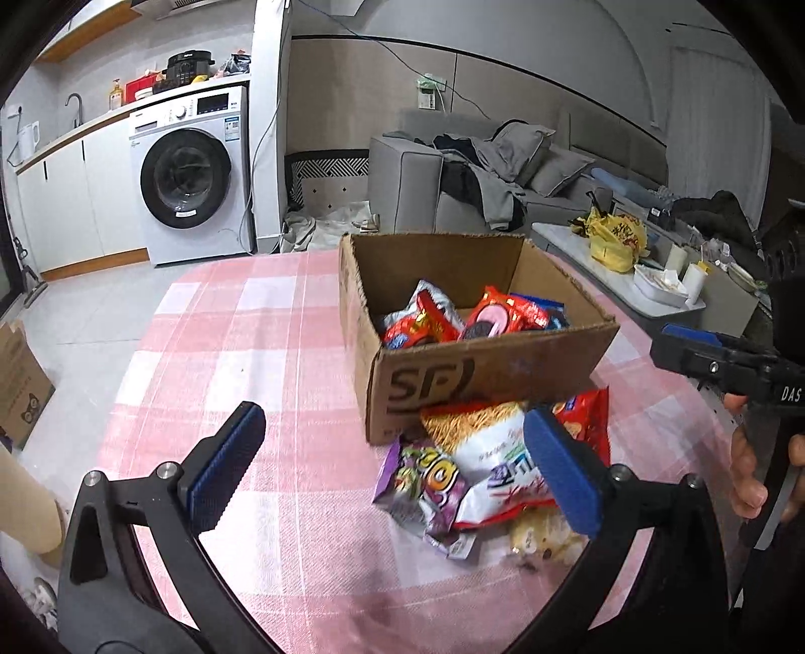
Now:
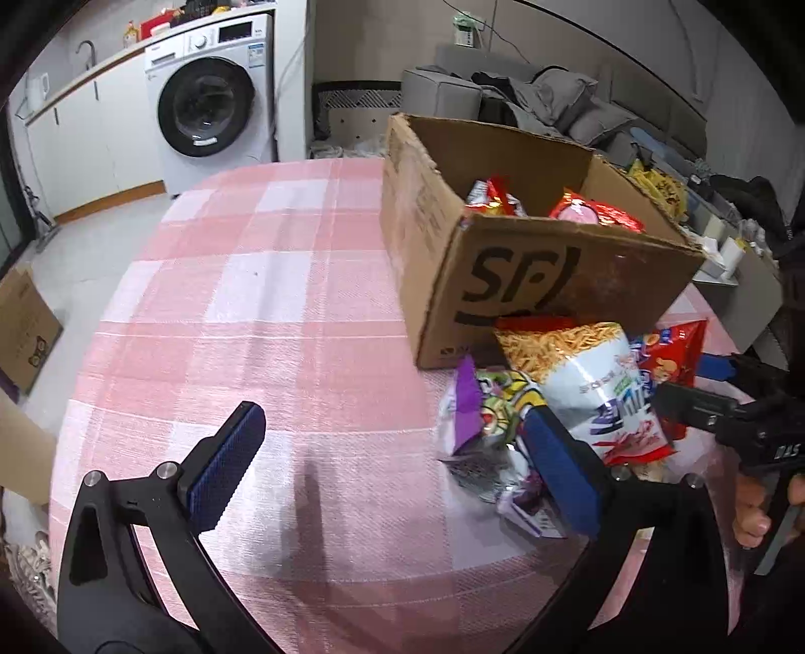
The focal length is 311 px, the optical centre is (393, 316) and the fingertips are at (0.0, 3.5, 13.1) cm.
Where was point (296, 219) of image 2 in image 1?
[271, 319]
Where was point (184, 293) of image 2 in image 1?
[185, 384]
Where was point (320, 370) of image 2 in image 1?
[297, 447]
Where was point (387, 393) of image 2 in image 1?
[347, 463]
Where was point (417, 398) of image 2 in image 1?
[369, 466]
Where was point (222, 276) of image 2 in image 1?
[215, 371]
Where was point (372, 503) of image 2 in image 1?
[338, 541]
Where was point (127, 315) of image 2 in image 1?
[138, 399]
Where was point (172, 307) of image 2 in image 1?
[176, 395]
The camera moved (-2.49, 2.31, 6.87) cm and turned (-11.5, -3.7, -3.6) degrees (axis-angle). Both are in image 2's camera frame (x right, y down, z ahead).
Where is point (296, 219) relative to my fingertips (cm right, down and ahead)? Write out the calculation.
Match in image 1: (271, 319)
Lens distortion: too large to triangulate
Estimated depth ≈ 32.0 cm
Right of the camera ≈ -10.8 cm
Down from the camera ≈ -10.7 cm
Offset = (right, down, depth) - fingertips = (-10.8, -10.7, 32.0) - (0.0, 3.5, 13.1) = (-10.8, -14.2, 18.9) cm
Between the fingers? no
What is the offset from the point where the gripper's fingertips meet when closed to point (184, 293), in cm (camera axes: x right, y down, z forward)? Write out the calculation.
Match in image 1: (185, 384)
Lens distortion: too large to triangulate
Estimated depth ≈ 23.3 cm
Right of the camera ≈ -18.8 cm
Down from the camera ≈ -2.1 cm
Offset = (right, down, depth) - fingertips = (-18.8, -2.1, 23.3) - (0.0, 3.5, 13.1) = (-18.8, -5.6, 10.2) cm
Between the fingers? no
